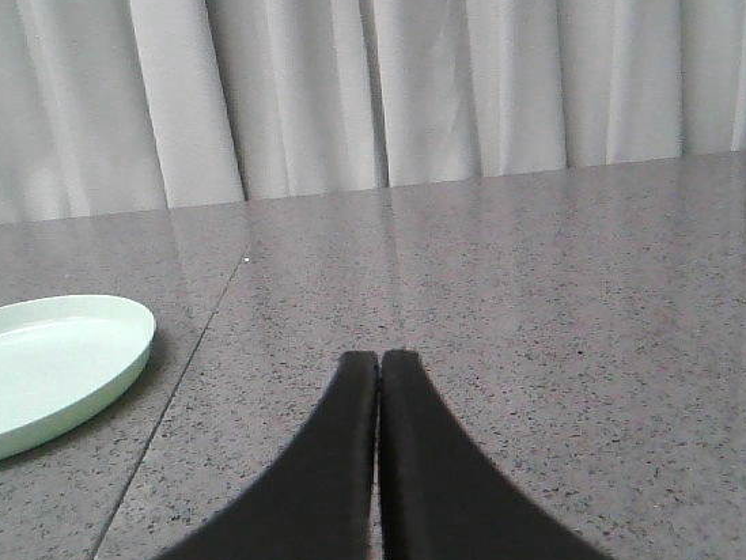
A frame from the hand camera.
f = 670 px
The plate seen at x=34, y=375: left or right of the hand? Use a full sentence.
The side of the gripper that the plate seen at x=34, y=375 is on is the left.
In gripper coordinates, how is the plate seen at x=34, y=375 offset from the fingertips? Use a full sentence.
The hand-frame displacement from the fingertips to the plate seen at x=34, y=375 is 21.5 cm left, 17.1 cm down and 27.0 cm forward.
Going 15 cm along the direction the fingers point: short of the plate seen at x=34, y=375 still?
yes
